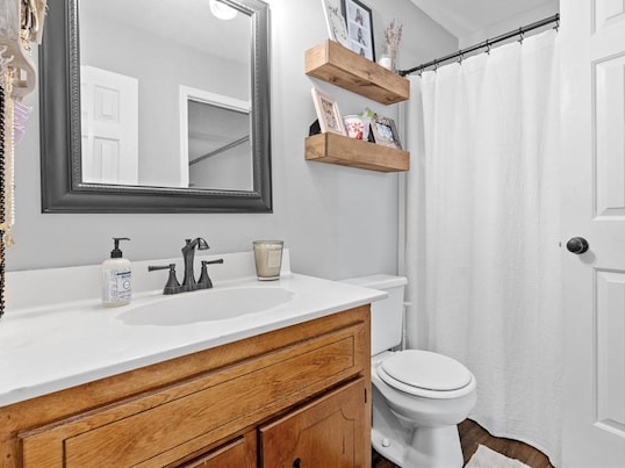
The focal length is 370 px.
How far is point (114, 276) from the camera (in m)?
1.018
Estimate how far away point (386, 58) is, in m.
1.960
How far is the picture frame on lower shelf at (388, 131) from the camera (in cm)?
196.3
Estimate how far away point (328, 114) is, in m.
1.683
